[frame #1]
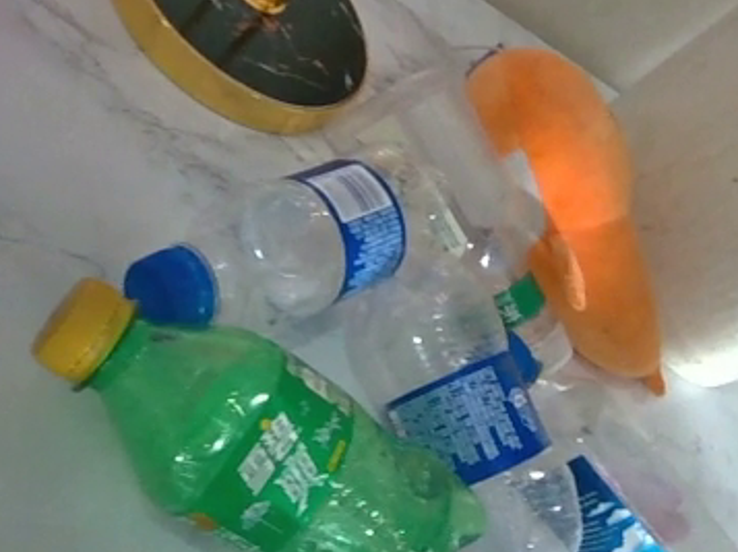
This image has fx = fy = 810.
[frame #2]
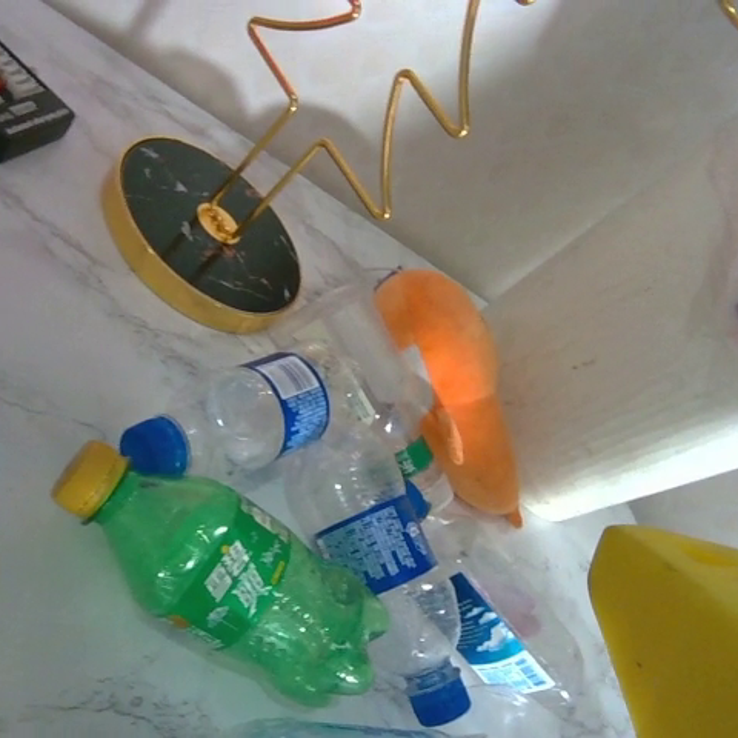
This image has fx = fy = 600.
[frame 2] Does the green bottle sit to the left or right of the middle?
left
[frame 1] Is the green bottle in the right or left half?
left
